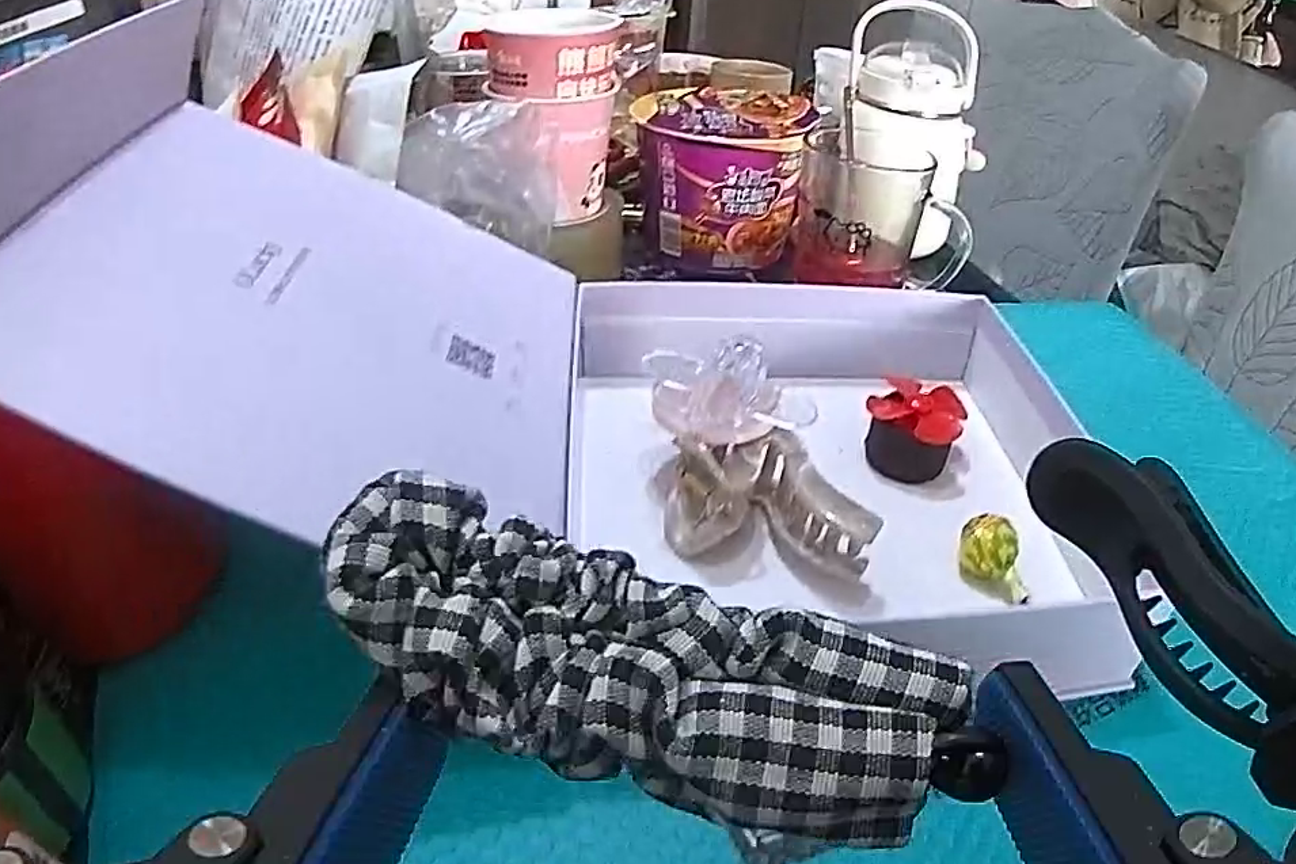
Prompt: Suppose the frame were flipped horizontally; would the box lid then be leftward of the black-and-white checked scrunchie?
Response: no

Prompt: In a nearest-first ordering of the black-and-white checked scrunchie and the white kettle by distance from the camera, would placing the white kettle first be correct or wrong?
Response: wrong

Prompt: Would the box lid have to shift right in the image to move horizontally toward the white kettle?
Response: yes

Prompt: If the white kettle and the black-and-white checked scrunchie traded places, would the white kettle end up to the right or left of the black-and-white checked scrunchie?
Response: left

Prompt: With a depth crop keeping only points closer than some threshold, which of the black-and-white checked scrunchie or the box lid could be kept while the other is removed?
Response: the black-and-white checked scrunchie

